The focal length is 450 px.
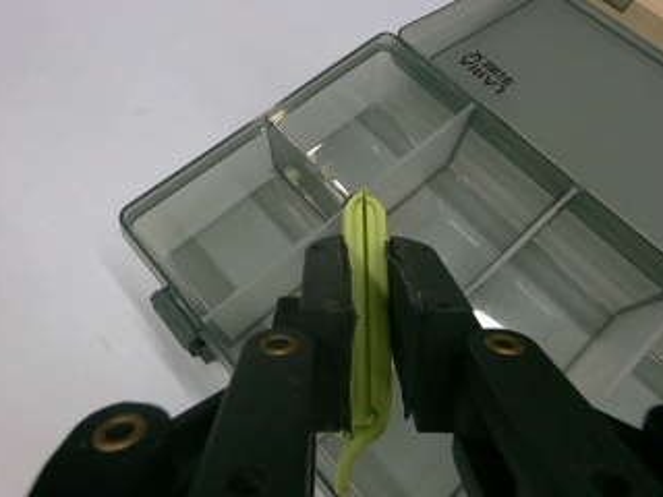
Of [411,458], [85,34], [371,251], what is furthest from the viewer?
[85,34]

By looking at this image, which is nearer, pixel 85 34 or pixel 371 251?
pixel 371 251

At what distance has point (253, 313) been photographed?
6.53 inches

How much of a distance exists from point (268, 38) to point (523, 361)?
0.728 ft

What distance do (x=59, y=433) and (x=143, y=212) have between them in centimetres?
8.8

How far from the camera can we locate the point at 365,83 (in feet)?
0.65

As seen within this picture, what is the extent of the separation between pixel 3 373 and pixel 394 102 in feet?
0.66

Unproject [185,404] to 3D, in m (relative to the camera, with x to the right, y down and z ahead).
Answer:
(-0.054, 0.058, 0.167)

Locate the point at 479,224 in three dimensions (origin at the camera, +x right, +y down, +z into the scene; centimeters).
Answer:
(6.5, -1.0, 19.7)

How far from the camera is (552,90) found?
218mm

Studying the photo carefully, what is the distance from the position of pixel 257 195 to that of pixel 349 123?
2.25 inches

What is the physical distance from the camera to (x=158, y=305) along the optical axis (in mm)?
148

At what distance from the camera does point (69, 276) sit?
7.28 inches

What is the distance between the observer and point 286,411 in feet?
0.18

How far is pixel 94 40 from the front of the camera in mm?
233

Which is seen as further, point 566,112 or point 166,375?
point 566,112

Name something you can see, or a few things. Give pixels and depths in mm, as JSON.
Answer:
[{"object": "thin yellow-green clip", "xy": [367, 301], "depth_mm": 91}, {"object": "open lid", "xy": [593, 125], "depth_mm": 213}, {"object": "open box", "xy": [233, 222], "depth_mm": 195}, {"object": "dividers", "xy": [429, 156], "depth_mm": 177}]

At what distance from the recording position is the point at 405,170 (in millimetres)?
170
